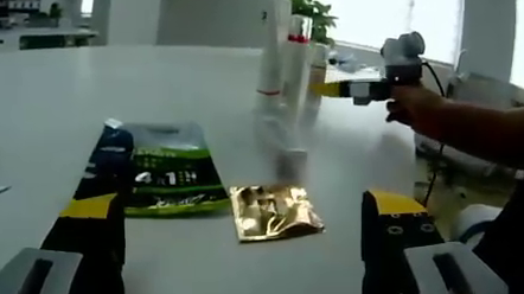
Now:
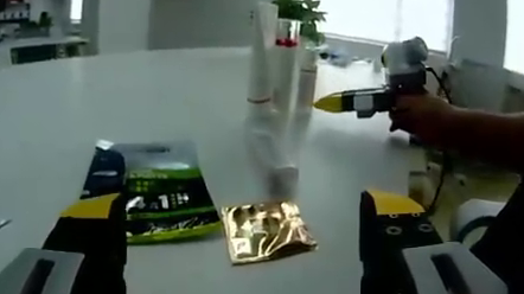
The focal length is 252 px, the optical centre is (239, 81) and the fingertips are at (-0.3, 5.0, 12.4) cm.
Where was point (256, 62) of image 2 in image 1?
[268, 54]
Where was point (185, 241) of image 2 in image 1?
[192, 216]
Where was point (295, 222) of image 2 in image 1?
[303, 204]
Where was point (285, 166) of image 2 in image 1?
[293, 150]
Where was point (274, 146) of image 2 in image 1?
[282, 131]
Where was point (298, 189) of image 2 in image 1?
[306, 173]
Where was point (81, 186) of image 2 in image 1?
[87, 159]
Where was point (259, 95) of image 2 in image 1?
[269, 87]
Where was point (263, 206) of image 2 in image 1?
[271, 188]
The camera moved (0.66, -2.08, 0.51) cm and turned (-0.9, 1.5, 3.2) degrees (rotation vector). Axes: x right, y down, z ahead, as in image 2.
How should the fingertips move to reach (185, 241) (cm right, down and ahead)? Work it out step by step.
In image 1: (192, 216)
Lens distortion: too large to triangulate
Depth ≈ 15.2 cm
Right of the camera ≈ -3.9 cm
Down from the camera ≈ 11.5 cm
Offset = (right, down, depth) - fingertips = (-3.9, 11.5, 15.2) - (-0.3, 5.0, 12.4) = (-3.6, 6.5, 2.8) cm
If I closed now, would that point be between the fingertips? no
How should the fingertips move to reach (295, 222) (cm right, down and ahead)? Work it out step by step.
In image 1: (303, 204)
Lens distortion: too large to triangulate
Depth ≈ 17.7 cm
Right of the camera ≈ 4.5 cm
Down from the camera ≈ 11.3 cm
Offset = (right, down, depth) - fingertips = (4.5, 11.3, 17.7) - (-0.3, 5.0, 12.4) = (4.8, 6.3, 5.3) cm
If I closed now, would that point be between the fingertips? no
